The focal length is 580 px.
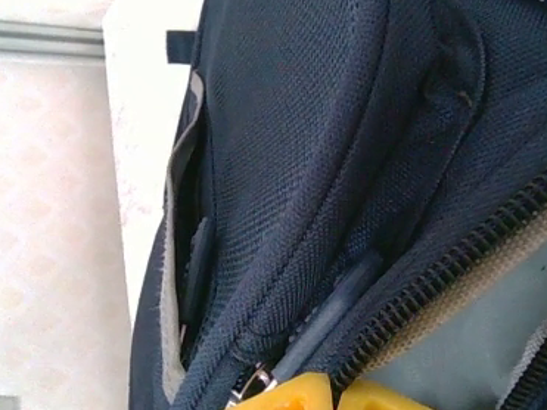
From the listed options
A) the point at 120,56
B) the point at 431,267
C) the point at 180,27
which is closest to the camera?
the point at 431,267

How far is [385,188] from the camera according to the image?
0.329 ft

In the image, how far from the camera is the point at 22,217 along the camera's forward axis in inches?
28.20

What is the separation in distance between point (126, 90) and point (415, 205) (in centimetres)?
59.1

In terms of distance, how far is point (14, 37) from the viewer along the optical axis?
726mm

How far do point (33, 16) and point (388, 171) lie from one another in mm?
711

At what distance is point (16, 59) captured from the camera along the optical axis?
0.740 metres

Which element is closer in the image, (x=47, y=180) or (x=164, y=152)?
(x=164, y=152)

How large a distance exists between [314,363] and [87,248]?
692 millimetres

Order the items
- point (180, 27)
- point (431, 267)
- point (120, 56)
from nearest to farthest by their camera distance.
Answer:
1. point (431, 267)
2. point (180, 27)
3. point (120, 56)

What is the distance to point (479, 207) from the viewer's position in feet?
0.257

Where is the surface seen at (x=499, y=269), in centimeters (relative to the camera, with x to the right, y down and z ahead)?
(3.2, 0.9, 8.0)

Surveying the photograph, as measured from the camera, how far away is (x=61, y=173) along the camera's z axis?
744 mm

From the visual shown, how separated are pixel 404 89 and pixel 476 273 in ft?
0.114

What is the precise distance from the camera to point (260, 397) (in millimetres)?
84

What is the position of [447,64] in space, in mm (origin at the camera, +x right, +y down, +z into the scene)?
(31, -25, 101)

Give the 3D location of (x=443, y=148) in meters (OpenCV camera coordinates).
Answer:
(0.029, -0.010, 0.098)

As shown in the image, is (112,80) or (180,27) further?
(112,80)

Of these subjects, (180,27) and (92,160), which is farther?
(92,160)

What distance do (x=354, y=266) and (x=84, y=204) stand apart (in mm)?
697

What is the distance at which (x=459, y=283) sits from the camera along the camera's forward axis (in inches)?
3.22

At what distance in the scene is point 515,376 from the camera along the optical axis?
9.2 cm
